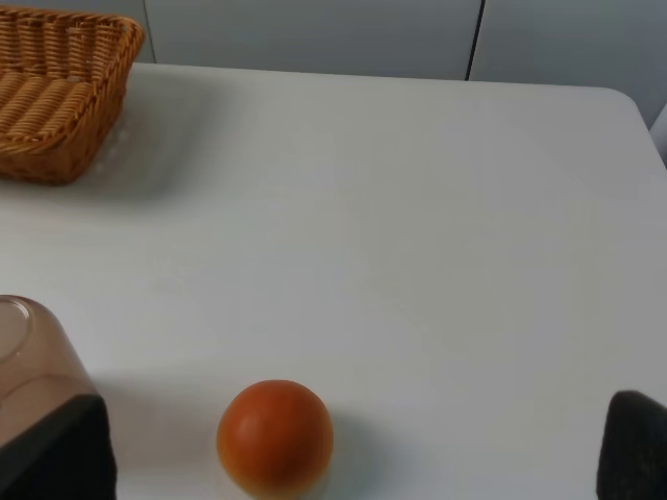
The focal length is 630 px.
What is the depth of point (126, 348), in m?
0.431
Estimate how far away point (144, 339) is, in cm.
43.6
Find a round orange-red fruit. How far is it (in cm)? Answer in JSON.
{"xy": [276, 433], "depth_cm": 33.1}
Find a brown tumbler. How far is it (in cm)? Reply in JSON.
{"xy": [26, 355], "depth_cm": 31.8}
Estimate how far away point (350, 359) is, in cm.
43.0
